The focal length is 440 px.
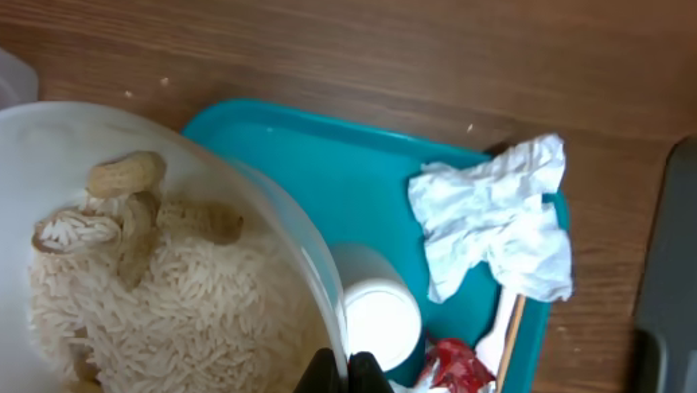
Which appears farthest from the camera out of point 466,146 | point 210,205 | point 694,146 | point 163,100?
point 694,146

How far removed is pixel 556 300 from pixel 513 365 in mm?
67

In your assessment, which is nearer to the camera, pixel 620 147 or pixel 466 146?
pixel 466 146

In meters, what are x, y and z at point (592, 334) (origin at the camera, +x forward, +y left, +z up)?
(0.377, -0.214, -0.121)

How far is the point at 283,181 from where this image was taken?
12.42 inches

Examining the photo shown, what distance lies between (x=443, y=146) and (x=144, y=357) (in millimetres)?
245

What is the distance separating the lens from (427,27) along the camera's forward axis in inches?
13.09

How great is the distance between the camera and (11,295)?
132 millimetres

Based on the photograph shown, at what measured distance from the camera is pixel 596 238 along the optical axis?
37.1cm

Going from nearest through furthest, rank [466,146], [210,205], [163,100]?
[210,205], [163,100], [466,146]

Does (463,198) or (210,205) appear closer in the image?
(210,205)

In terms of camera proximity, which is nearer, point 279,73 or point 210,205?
point 210,205

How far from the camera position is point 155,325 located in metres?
0.142

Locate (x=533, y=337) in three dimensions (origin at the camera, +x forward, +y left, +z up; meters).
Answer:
(0.349, -0.150, -0.114)

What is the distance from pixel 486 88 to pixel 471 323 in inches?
7.38

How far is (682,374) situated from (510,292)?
151 millimetres

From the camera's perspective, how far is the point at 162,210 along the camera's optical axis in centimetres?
14.1

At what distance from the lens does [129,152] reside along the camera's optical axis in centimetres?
13.2

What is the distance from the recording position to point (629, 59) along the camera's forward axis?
1.198 ft

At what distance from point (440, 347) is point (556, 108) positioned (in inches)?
8.33

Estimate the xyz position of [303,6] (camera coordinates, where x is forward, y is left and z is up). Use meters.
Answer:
(0.315, 0.032, 0.135)

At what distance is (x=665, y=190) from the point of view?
37.8 cm

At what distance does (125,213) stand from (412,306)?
168 mm
